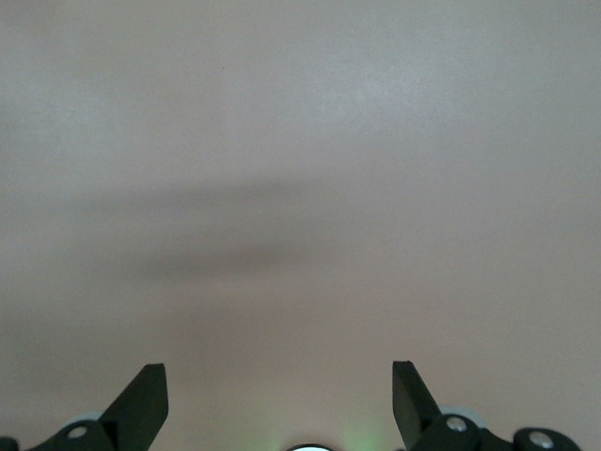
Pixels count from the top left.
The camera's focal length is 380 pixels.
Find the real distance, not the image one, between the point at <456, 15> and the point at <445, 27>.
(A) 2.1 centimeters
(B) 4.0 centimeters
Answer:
(A)
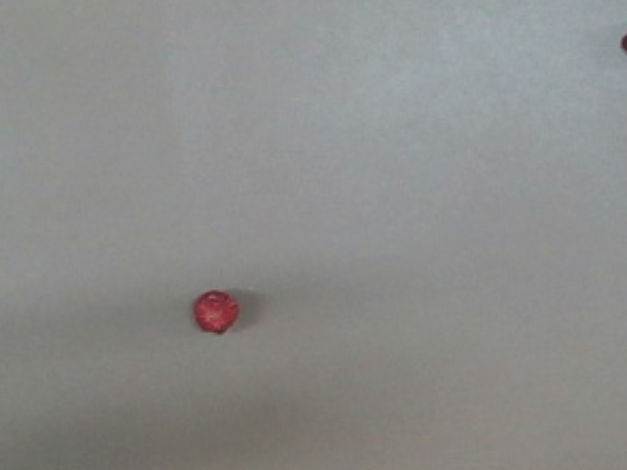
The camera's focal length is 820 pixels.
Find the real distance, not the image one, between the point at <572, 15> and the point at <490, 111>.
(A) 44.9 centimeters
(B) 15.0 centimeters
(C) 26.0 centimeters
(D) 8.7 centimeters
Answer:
(D)
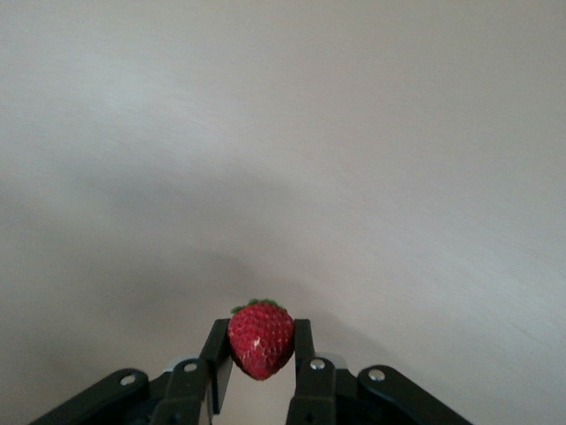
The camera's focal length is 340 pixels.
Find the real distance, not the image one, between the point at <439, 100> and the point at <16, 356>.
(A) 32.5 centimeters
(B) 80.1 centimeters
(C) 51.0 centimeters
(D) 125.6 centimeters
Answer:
(A)
